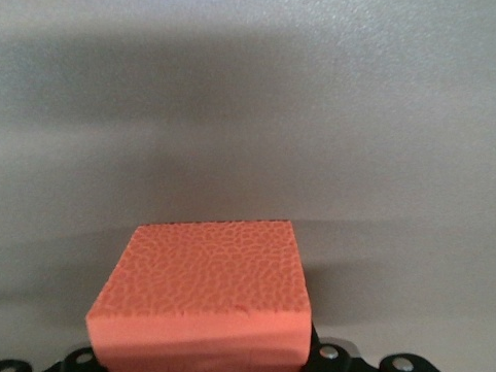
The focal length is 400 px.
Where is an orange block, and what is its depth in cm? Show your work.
Position in the image: (199, 316)
Opposite edges: (86, 320), (310, 320)
Span in pixels = 310 - 86 = 224 px
Real span: about 6.1 cm
Distance = focal length * real span / span in pixels = 400 * 6.1 / 224 = 10.9 cm
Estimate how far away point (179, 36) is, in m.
0.13
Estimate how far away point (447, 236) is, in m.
0.14
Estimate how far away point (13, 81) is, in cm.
13.1
